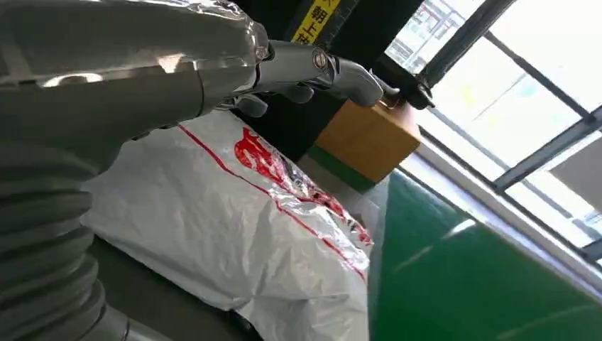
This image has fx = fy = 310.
Query: How far away from the viewer does the spot at pixel x=271, y=23 sit?
Result: 336 millimeters
Query: Tell me how far into the scene the spot at pixel x=567, y=81 sits, measured from the camera.
Result: 1737 millimeters
Query: What's the camera's distance to the spot at pixel x=287, y=259?
Result: 211 millimeters
Query: In this picture, how far from the camera is the spot at pixel x=111, y=206?
Result: 210 millimeters
